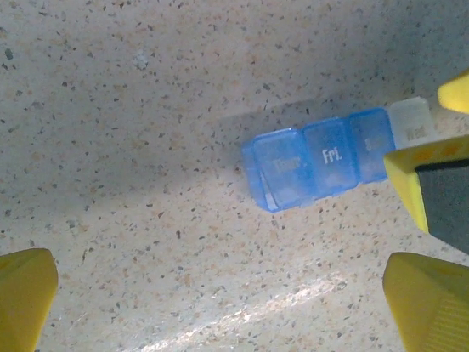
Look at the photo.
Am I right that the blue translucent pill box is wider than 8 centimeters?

No

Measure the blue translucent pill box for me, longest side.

8.5 centimeters

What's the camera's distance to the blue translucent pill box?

17.2 centimeters

